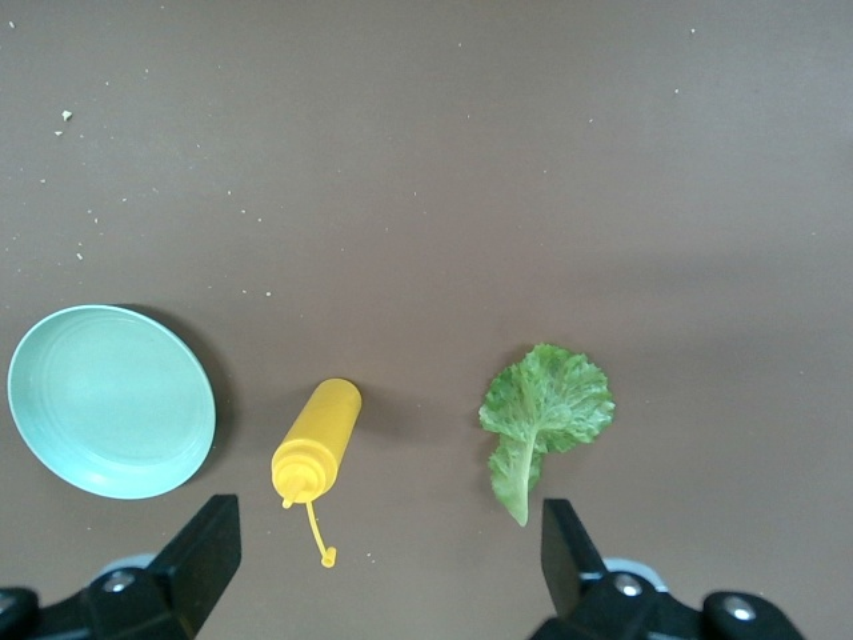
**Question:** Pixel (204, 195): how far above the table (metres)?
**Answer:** 0.000 metres

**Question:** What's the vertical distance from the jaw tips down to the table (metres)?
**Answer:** 0.321 metres

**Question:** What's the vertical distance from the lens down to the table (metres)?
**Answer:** 0.464 metres

